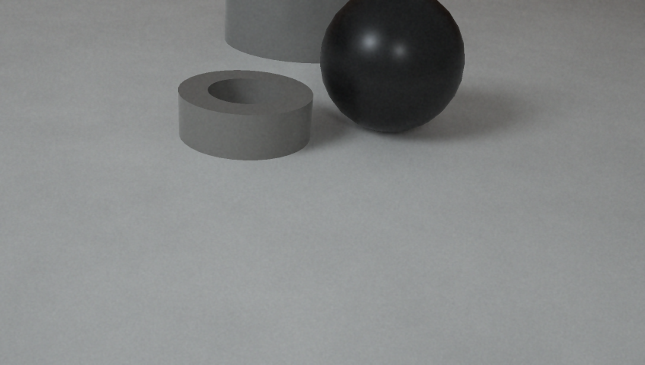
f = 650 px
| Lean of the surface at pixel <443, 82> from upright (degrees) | 0 |
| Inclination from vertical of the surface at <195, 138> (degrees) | 0 |
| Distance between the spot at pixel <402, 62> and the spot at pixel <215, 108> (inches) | 3.0 |
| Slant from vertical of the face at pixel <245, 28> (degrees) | 0 |
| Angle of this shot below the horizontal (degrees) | 27 |
